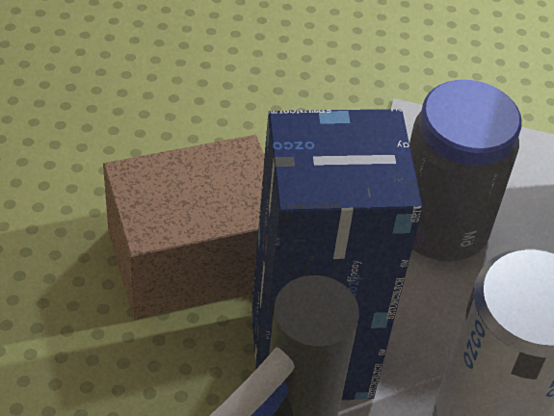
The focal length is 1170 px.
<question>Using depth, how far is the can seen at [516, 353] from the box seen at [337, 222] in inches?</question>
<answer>4.4</answer>
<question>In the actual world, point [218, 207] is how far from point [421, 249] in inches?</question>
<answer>5.5</answer>
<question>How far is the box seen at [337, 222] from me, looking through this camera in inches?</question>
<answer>21.5</answer>
